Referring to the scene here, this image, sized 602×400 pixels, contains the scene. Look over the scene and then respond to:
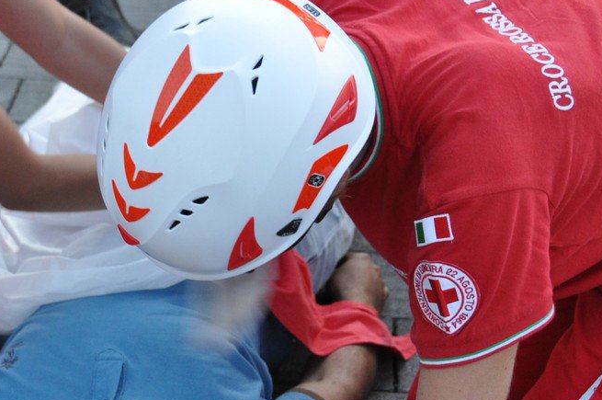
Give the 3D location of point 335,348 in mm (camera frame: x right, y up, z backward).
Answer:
(98, -430, -3303)

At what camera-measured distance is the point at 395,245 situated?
240cm

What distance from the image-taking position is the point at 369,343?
3.35 m

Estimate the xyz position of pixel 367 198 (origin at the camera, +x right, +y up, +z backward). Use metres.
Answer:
(0.14, 0.00, -2.43)

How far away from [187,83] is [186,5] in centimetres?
21

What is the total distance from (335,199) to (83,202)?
1.03 m

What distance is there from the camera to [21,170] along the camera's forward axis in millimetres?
2785

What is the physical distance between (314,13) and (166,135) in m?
0.39

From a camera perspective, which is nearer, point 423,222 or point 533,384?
point 423,222

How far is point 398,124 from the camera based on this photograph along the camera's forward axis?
2197 mm

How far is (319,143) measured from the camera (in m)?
2.07

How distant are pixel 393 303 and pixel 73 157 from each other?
129cm

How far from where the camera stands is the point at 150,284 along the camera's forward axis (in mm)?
3062

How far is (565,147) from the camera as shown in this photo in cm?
208

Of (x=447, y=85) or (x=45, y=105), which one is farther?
(x=45, y=105)

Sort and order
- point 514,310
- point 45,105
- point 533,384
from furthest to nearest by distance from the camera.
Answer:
point 45,105, point 533,384, point 514,310

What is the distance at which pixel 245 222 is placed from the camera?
2080 mm

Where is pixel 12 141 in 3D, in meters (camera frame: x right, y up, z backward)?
(-0.70, 0.14, -2.73)

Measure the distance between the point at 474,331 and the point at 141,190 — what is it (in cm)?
64

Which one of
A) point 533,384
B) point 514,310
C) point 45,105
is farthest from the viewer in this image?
point 45,105

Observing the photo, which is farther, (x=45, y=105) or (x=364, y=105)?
(x=45, y=105)

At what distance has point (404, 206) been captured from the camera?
2.32 metres

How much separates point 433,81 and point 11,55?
9.82ft
